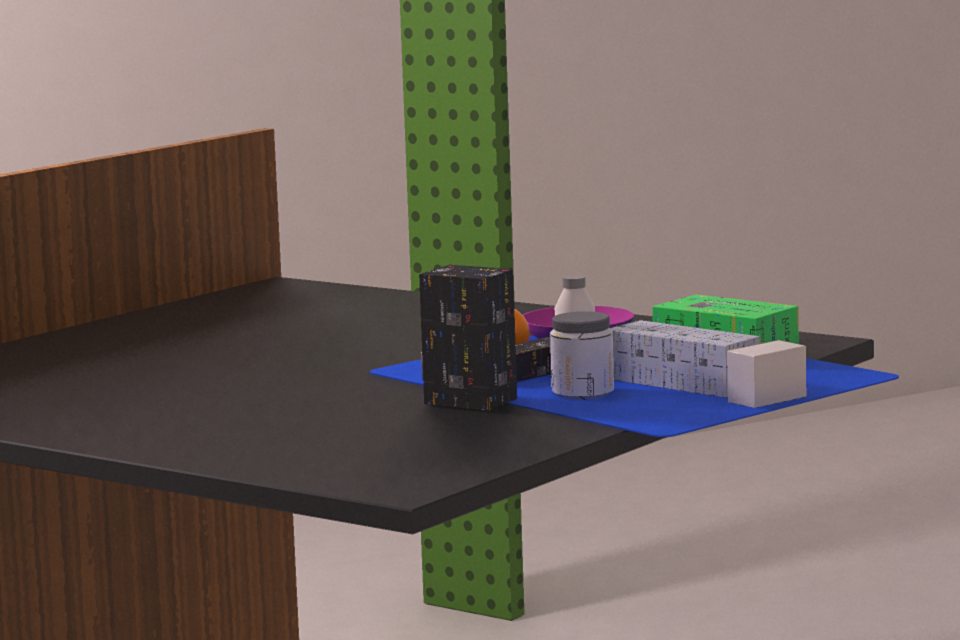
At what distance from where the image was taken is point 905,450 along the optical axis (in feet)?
20.205

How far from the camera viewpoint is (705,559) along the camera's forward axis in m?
5.330

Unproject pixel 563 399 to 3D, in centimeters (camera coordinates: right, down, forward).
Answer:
(10.5, 10.0, 327.8)

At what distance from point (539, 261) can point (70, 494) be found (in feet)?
7.709

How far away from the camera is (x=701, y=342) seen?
3.268m

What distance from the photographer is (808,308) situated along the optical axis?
6518mm

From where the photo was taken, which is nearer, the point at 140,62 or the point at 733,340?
the point at 733,340

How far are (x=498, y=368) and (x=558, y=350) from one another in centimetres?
8.3

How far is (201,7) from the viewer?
5.570 m

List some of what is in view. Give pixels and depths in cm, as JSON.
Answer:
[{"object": "jar", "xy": [582, 355], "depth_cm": 325.5}]

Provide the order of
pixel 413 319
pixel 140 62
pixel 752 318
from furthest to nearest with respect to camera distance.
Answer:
pixel 140 62 > pixel 413 319 > pixel 752 318

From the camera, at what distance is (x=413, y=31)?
4.860 metres

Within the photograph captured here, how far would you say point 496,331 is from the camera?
3.232 metres

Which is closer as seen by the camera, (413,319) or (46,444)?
(46,444)

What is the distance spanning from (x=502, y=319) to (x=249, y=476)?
44.3 cm

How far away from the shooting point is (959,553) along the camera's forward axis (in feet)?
17.421

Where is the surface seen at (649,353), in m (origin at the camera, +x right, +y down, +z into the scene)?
(0.216, 0.043, 3.327)

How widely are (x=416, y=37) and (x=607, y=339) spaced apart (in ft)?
5.595
